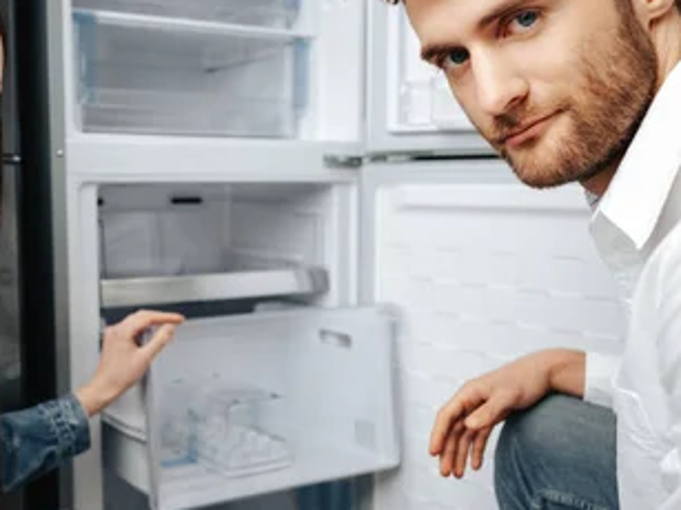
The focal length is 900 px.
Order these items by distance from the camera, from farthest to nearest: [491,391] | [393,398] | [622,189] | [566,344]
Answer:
[393,398], [566,344], [491,391], [622,189]

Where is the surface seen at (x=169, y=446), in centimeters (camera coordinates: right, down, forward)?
(-33, 37, 168)

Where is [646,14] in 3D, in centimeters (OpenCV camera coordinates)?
(27, -22, 84)

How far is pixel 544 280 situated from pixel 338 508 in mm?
667

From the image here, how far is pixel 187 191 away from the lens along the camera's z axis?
1.85m

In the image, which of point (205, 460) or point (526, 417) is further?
point (205, 460)

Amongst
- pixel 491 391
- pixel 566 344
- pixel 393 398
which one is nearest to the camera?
pixel 491 391

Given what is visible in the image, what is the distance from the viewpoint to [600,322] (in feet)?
4.48

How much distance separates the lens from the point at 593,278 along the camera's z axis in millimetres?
1369

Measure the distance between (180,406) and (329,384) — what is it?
0.29 m

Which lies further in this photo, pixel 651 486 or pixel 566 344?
pixel 566 344

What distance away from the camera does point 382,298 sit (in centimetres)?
170

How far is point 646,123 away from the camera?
784 mm

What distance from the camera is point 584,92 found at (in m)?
0.82

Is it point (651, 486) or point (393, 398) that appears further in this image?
point (393, 398)

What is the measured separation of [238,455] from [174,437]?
0.18m

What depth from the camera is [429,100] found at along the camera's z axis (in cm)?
160

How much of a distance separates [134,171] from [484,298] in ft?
2.02

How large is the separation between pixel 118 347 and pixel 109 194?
463mm

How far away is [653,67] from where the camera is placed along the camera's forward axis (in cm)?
84

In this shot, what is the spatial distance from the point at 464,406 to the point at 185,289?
587 mm

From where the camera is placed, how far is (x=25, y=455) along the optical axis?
4.08ft

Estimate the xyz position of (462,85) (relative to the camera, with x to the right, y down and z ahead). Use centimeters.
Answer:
(12, -17, 90)
